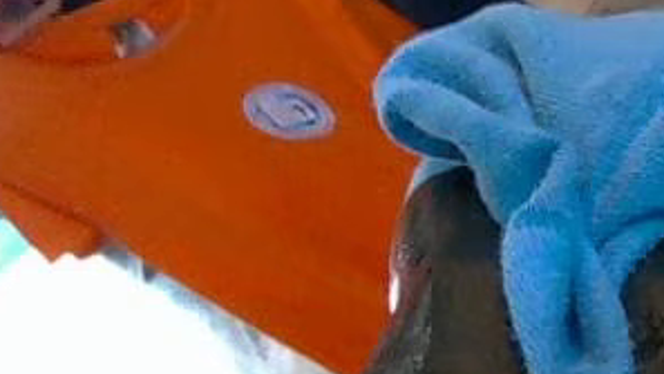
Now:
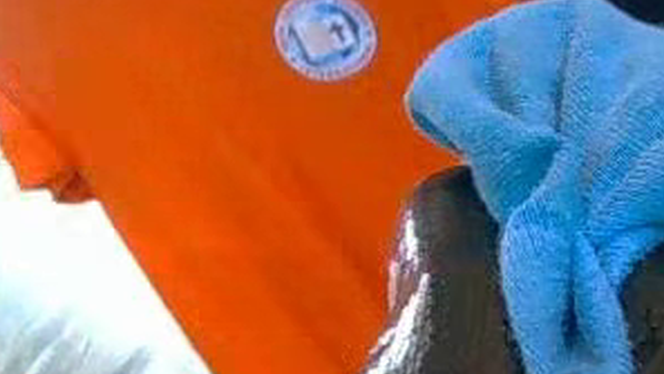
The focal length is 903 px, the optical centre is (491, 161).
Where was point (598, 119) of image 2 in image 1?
moved
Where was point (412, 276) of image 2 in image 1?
on the gripper
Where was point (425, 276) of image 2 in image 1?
on the gripper
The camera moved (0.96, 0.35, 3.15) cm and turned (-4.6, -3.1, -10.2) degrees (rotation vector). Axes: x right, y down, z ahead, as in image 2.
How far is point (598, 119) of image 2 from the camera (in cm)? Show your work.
In image 1: it moved, so can't triangulate
Estimated depth ≈ 8.2 cm
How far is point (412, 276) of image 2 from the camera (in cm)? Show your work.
In image 1: it moves with the camera, so can't triangulate
Estimated depth ≈ 7.3 cm
